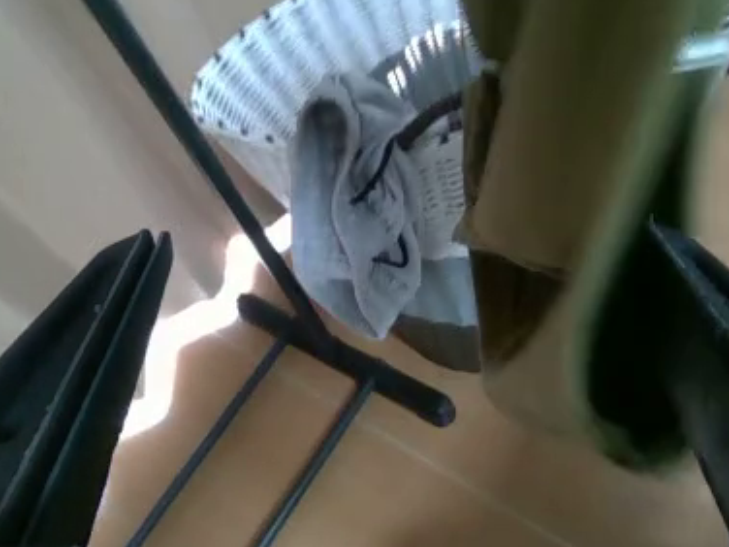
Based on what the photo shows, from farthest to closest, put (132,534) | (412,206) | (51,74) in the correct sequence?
(132,534) > (51,74) > (412,206)

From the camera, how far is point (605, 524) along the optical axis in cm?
75.3

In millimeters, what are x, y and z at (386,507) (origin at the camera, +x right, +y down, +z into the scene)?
(27, 296, 812)

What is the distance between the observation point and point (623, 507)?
76.0 centimetres

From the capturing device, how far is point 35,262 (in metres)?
0.769

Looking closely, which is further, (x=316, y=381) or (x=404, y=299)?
(x=316, y=381)

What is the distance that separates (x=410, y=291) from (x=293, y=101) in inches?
11.78

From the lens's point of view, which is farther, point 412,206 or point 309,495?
point 309,495

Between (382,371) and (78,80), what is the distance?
0.528m

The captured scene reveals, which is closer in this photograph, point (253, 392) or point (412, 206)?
point (412, 206)

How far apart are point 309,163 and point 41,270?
0.479 metres

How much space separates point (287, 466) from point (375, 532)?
0.149 meters

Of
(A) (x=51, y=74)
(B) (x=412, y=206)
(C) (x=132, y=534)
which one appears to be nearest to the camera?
(B) (x=412, y=206)

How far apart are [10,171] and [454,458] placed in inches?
24.90

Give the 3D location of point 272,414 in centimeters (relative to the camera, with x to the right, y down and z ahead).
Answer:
(-13.3, 20.0, 91.2)

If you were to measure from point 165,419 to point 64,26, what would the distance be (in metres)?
0.546

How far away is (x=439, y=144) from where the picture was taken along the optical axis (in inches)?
20.25

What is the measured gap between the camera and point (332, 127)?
1.530 ft

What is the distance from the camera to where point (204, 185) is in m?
0.937

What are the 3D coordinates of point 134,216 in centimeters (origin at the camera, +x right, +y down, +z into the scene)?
(-30.9, -7.7, 85.3)

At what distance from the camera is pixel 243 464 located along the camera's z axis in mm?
882

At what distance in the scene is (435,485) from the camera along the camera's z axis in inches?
32.02

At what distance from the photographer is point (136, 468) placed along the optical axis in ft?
2.982
